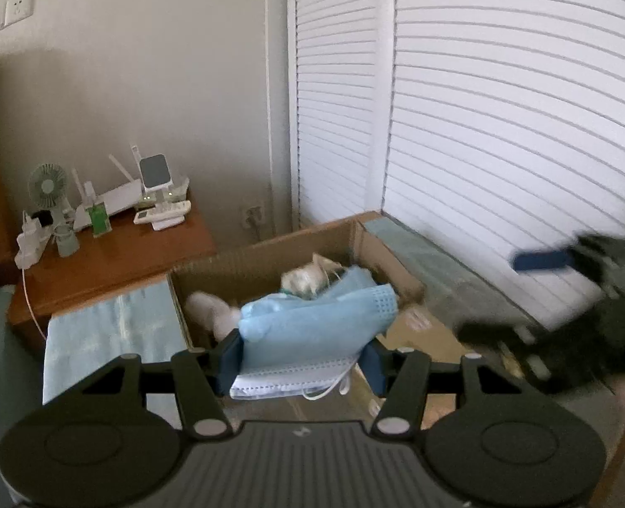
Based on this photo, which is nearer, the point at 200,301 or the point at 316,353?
the point at 316,353

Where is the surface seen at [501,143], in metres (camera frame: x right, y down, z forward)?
(0.239, -0.140, 0.323)

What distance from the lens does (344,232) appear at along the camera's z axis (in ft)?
1.234

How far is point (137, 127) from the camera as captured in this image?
0.698 metres

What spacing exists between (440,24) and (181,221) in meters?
0.616

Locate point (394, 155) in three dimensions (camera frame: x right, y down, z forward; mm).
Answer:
(143, -171, 510)

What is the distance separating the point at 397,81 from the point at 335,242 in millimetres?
298

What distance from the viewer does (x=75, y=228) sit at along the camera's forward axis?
0.606 m

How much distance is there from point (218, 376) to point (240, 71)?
2.938 feet

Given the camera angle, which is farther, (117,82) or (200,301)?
(117,82)

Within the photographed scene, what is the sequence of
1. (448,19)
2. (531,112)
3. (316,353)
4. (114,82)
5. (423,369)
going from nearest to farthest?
(423,369) < (316,353) < (531,112) < (448,19) < (114,82)

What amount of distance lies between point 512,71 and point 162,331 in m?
0.514

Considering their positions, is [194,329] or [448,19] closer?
[194,329]

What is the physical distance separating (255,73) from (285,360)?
0.889 m

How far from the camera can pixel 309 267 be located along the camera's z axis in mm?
314

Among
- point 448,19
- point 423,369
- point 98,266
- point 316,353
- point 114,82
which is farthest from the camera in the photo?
point 114,82

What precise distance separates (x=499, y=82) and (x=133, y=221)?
71.3 centimetres

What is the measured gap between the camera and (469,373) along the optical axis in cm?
7.6

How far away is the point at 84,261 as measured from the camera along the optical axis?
20.29 inches

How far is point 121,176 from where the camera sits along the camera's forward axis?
2.407 ft

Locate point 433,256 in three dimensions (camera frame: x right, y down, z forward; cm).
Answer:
(17.7, 0.4, 43.0)

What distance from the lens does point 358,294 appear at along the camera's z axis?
14.0 cm

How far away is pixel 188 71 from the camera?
69.4 centimetres
